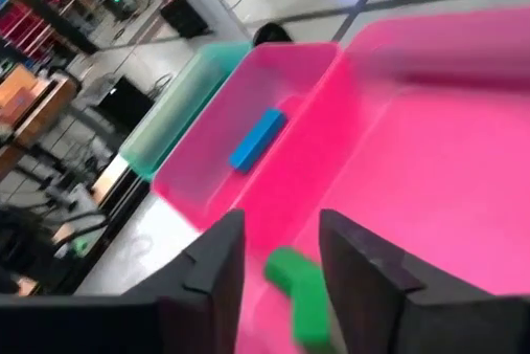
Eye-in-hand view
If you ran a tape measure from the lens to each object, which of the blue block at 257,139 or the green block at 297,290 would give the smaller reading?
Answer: the green block
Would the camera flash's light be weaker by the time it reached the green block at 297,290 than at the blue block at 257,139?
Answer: no
